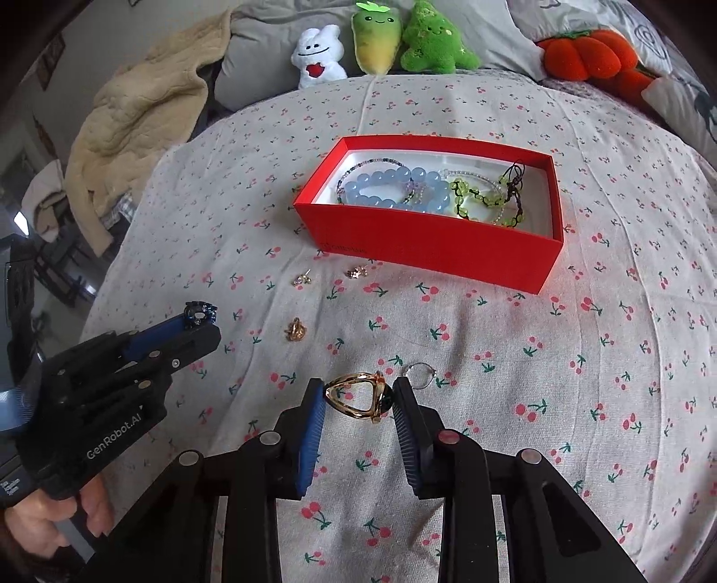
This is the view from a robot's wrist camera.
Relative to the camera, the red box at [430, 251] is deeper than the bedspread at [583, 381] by 5.2 cm.
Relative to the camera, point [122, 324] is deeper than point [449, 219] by 11.6 cm.
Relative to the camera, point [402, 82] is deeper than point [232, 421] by 14.6 cm.
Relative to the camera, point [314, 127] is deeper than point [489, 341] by 18.0 cm.
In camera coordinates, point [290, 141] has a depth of 33.9 cm.
